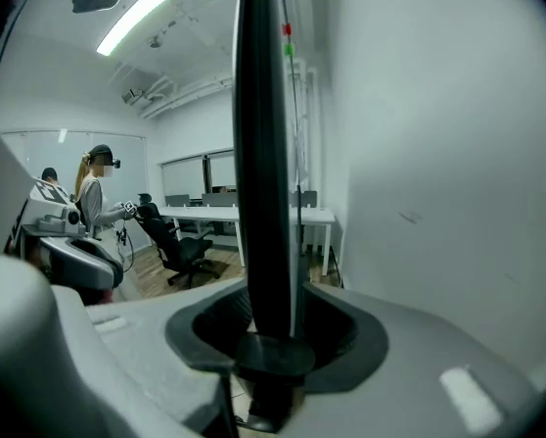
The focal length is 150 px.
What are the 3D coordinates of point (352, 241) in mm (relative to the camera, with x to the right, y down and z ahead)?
(734, 216, 1260)

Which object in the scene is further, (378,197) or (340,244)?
(340,244)

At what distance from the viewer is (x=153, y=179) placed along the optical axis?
287.2 cm

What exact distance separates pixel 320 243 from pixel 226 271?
1.52 metres

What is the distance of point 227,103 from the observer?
2140 mm

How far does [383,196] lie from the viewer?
684mm

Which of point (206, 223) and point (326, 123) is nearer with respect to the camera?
point (326, 123)

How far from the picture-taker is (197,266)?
6.432 feet

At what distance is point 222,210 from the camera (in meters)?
2.37

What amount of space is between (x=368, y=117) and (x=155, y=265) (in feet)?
11.37

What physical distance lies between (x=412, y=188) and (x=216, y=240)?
313.2cm

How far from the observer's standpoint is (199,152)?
8.361 feet

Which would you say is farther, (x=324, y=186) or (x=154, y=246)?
(x=154, y=246)

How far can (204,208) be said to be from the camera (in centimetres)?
258.0

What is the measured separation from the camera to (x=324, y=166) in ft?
6.89

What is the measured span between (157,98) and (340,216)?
404.1 cm

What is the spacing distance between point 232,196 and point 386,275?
2.48 metres

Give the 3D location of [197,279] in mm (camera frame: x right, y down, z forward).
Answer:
(-1046, 848, 1864)

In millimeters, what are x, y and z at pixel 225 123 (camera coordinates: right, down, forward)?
(-858, -1676, 2269)

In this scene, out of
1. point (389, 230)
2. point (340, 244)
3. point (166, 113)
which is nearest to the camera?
point (389, 230)

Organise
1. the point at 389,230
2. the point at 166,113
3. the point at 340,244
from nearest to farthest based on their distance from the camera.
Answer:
the point at 389,230 → the point at 340,244 → the point at 166,113

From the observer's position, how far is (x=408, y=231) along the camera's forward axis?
18.03 inches

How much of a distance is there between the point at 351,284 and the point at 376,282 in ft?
1.61
